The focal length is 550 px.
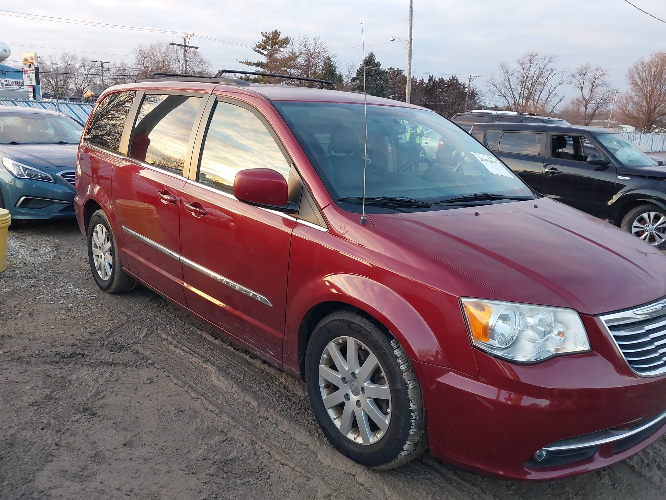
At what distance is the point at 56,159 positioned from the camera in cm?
763

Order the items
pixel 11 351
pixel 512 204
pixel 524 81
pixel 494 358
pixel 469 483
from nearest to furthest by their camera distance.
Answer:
pixel 494 358, pixel 469 483, pixel 512 204, pixel 11 351, pixel 524 81

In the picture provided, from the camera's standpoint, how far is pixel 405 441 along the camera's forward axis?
2.44m

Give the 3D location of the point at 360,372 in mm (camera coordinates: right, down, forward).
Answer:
(133, 581, 2588)

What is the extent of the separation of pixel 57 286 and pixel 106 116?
174 cm

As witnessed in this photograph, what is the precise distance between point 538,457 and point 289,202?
1708mm

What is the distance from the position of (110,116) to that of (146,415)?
9.88 ft

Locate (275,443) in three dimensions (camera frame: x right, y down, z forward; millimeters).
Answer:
(-307, 1032, 2925)

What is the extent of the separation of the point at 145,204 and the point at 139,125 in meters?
0.73

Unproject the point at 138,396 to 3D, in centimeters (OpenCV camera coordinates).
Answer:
(-119, 90, 338)

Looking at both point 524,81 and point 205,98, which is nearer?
point 205,98

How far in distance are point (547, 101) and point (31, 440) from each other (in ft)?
202

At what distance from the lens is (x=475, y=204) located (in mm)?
3163

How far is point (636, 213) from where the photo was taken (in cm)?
788

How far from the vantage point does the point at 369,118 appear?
3.60 meters

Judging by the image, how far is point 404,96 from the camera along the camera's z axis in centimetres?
5288

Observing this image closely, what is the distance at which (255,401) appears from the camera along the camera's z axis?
3334mm

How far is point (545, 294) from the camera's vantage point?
226 cm

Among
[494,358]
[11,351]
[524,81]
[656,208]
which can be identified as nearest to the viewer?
[494,358]

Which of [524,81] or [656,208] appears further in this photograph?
[524,81]

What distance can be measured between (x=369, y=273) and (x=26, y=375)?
2544 mm

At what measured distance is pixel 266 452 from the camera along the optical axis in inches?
112
